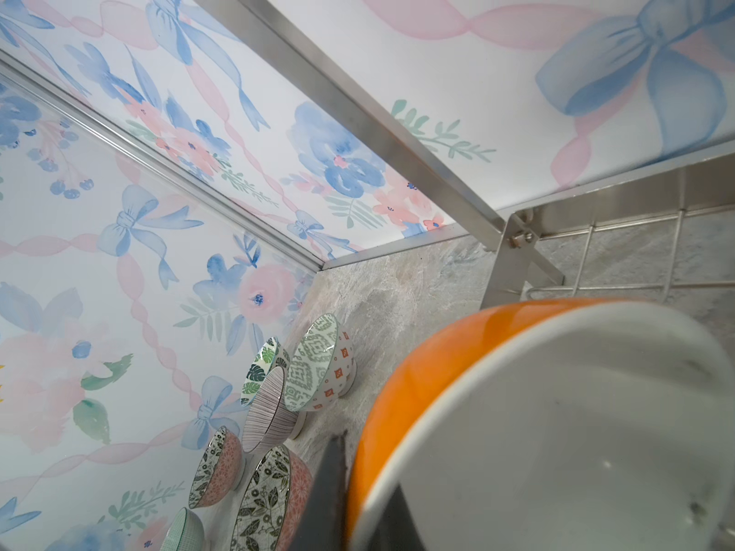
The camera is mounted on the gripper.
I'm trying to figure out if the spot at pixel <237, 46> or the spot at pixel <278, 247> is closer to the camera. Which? the spot at pixel <237, 46>
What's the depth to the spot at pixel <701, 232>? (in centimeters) 17.8 centimetres
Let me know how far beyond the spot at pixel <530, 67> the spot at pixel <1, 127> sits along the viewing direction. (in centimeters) 30.1 centimetres
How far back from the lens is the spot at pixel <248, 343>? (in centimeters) 71.6 centimetres
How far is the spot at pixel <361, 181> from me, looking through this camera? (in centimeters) 42.4 centimetres
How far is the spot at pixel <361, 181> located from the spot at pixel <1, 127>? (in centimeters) 66.1 centimetres
